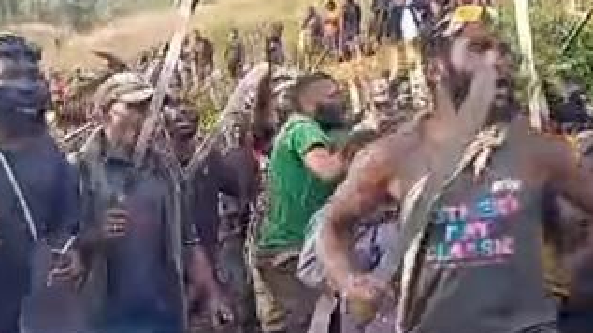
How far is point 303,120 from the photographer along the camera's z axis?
7.52 m

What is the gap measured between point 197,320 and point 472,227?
127 inches

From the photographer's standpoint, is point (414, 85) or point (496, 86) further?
point (414, 85)

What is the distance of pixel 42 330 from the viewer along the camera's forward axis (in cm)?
640

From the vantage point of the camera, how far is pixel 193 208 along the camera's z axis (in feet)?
28.9

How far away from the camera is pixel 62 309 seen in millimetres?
6440

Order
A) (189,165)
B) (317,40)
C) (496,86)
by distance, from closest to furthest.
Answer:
1. (496,86)
2. (189,165)
3. (317,40)

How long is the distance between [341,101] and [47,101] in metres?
1.68

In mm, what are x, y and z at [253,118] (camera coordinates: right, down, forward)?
(-185, -205, 9227)

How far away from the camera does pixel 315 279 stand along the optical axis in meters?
6.66

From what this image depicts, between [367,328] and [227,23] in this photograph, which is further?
[227,23]

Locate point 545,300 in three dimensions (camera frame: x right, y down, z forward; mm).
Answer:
(604, 325, 5168)

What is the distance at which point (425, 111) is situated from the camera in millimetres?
5395

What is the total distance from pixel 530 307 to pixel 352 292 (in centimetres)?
43

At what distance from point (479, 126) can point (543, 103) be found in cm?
163

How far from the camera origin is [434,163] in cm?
518

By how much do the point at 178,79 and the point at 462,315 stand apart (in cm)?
530

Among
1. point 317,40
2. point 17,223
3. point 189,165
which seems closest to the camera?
point 17,223

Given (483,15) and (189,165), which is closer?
(483,15)

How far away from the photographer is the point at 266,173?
27.1 feet

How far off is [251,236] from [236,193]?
0.59 m

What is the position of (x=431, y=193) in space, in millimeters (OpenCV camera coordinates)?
(324, 65, 5139)

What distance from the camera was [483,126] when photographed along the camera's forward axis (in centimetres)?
518
